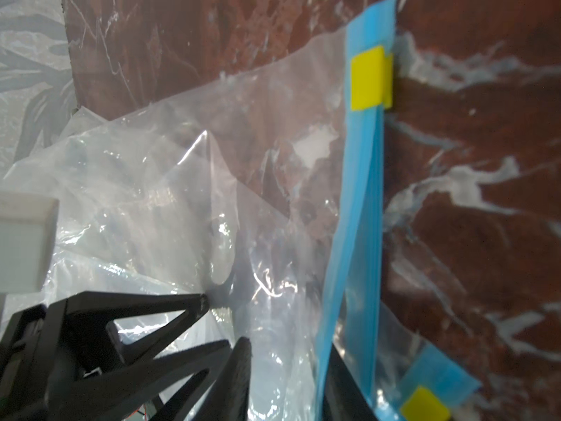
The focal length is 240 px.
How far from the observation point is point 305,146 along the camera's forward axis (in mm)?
98

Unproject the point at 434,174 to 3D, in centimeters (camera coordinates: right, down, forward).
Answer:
(4.5, -1.0, 6.8)

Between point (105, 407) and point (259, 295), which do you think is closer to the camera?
point (105, 407)

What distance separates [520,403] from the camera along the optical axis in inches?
2.45

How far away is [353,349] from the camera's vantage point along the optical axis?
0.316 ft

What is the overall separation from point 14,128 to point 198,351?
0.572 m

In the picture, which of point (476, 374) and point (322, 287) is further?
point (322, 287)

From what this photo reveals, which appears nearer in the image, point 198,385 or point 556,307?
point 556,307

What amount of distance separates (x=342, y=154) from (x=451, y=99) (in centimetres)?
3.4

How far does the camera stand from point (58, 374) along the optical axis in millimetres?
108

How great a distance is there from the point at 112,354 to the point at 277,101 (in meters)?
0.176

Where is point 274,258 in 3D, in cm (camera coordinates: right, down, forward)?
(-0.3, 2.3, 12.5)

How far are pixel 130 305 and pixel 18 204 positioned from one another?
0.285 ft

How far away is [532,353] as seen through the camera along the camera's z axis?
5.9cm

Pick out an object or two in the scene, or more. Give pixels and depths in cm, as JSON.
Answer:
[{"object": "blue zipper strip", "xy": [354, 218], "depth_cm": 8.7}]

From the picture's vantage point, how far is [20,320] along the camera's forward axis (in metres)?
0.135

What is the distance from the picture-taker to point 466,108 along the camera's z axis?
0.061 m

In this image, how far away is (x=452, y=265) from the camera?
0.224 ft
